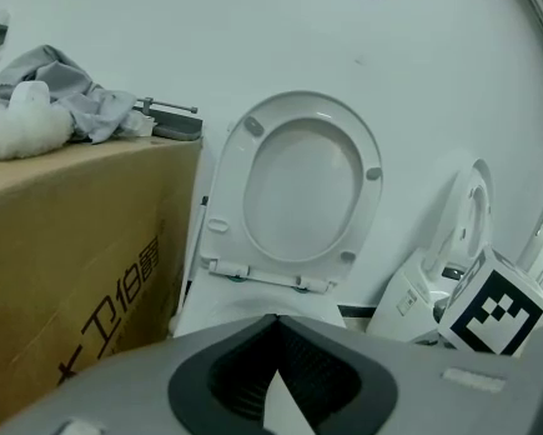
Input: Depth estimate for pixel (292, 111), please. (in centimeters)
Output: 32.0cm from the camera.
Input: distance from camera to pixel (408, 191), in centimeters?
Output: The camera is 65.2cm from pixel (408, 191).
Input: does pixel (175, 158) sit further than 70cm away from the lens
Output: No
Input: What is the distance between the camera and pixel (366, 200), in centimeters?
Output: It's roughly 38.3cm from the lens.
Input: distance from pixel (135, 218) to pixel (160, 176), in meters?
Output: They're about 0.093m apart.
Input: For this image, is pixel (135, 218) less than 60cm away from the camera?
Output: Yes
